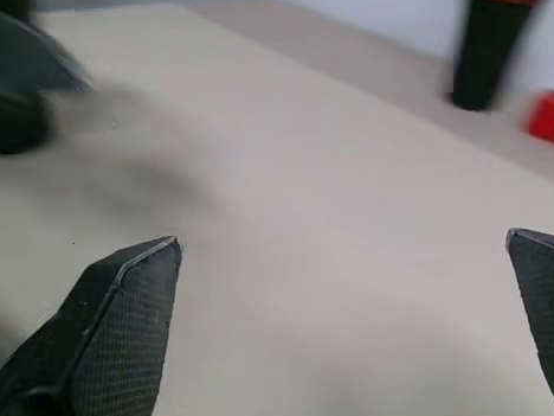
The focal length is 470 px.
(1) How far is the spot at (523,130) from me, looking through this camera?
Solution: 50.9 centimetres
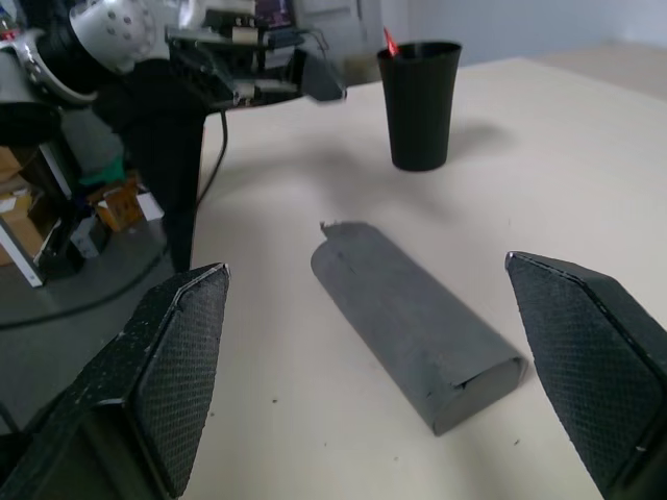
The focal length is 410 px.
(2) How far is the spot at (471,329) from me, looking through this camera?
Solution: 21.3 centimetres
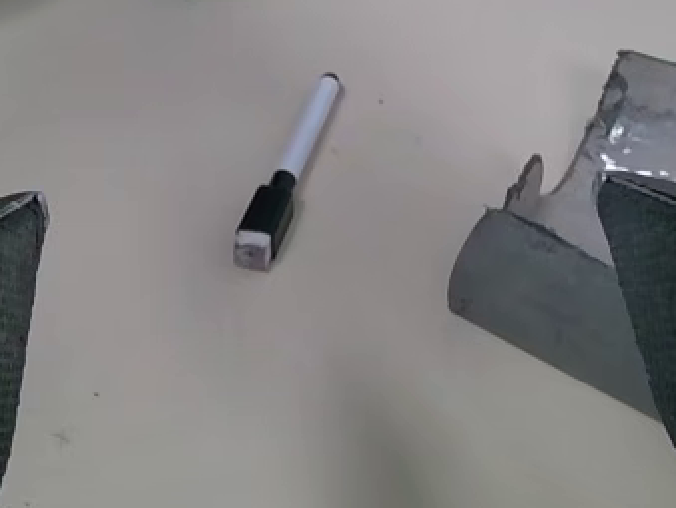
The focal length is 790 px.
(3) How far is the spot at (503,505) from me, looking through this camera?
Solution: 19.1 centimetres
